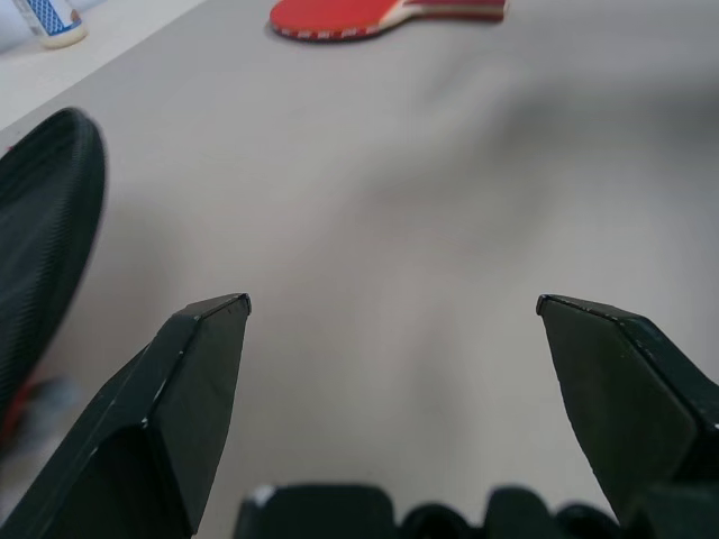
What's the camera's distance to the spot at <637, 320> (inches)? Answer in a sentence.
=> Looking through the camera, the spot at <637, 320> is about 3.0 in away.
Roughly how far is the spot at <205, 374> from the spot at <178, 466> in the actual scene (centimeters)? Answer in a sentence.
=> A straight line from the spot at <205, 374> to the spot at <178, 466> would be 1.5 cm long.
